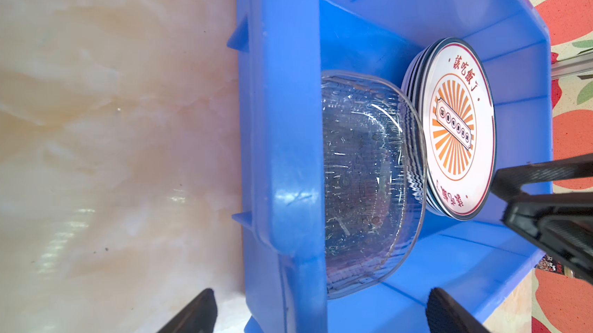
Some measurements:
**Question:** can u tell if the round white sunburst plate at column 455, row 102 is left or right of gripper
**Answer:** right

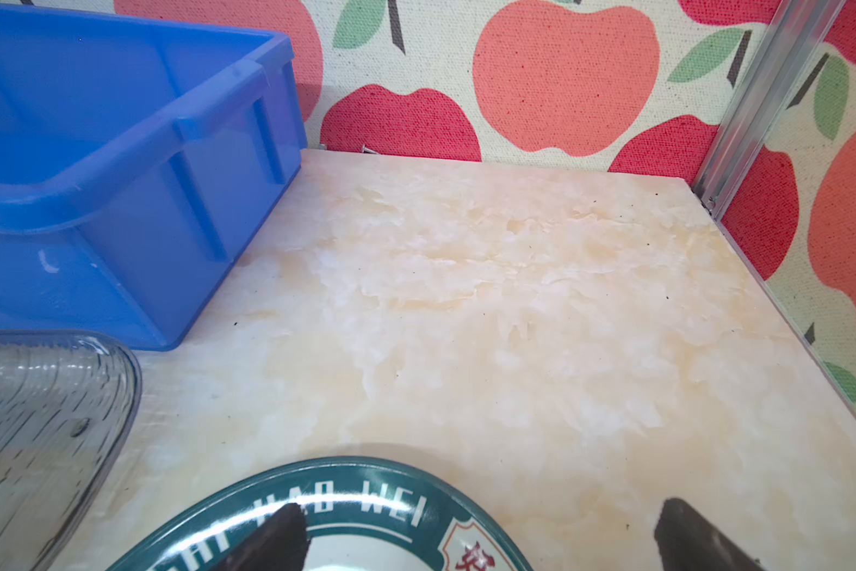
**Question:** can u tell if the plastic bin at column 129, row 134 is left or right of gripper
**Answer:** left

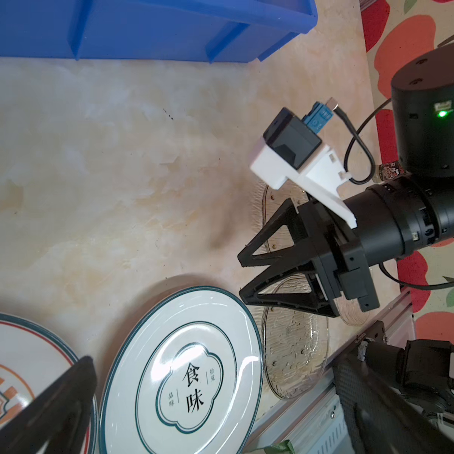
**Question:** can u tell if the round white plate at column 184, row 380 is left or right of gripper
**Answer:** left

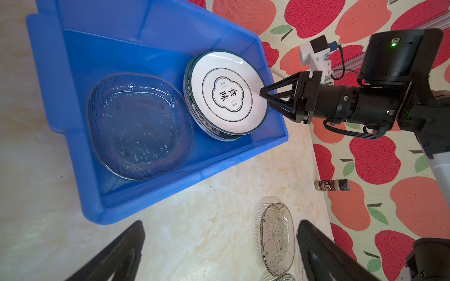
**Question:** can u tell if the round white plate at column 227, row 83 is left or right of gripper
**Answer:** right

